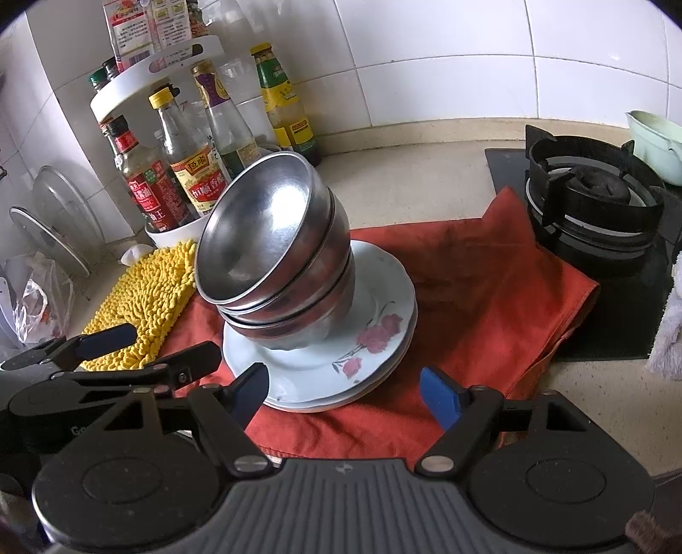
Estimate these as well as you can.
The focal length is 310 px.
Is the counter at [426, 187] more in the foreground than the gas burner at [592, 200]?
no
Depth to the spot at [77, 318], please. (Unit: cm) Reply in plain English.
In this image, the depth of the spot at [77, 318] is roughly 48.1 cm.
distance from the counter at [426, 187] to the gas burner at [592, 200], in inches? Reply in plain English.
Between the counter at [426, 187] and the gas burner at [592, 200], the distance is 9.1 in.
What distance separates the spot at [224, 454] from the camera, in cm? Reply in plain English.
The spot at [224, 454] is at a depth of 5.9 cm.
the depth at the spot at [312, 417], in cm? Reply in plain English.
In camera coordinates, the spot at [312, 417] has a depth of 22.7 cm.
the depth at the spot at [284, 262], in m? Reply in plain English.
The spot at [284, 262] appears at a camera distance of 0.170 m.
